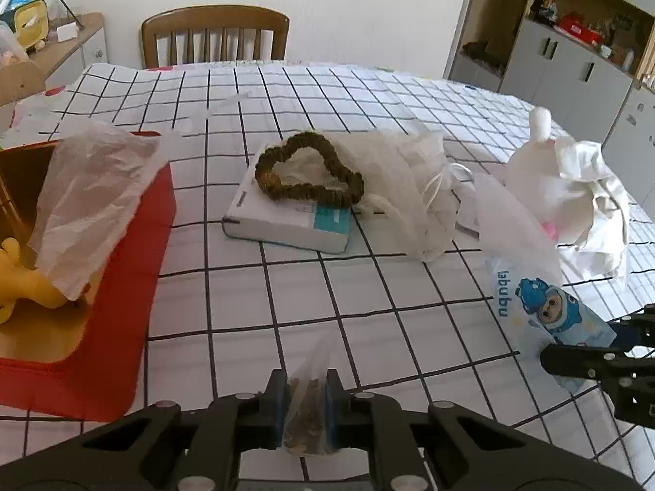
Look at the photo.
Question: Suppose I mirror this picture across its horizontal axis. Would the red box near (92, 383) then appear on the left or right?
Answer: Left.

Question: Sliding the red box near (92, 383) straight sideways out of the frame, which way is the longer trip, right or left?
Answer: Right.

